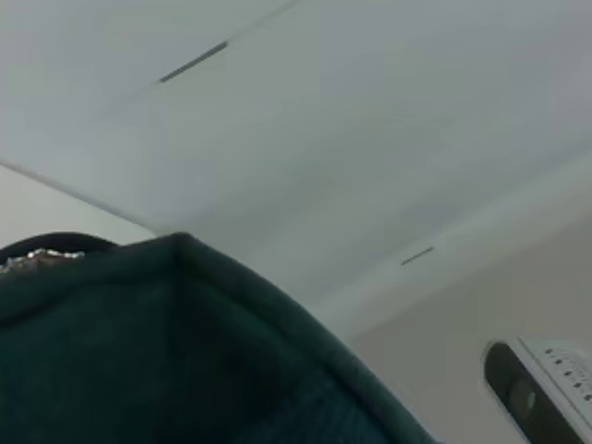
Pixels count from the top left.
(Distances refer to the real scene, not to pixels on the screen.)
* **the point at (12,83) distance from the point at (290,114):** 23.3 cm
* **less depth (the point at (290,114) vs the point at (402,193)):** The point at (290,114)
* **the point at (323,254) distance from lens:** 111.0 cm
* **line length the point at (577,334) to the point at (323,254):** 49.5 cm
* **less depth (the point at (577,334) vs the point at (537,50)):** The point at (537,50)
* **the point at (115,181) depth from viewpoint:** 75.2 cm
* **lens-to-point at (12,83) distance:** 58.1 cm
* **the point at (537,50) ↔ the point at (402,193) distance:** 22.6 cm
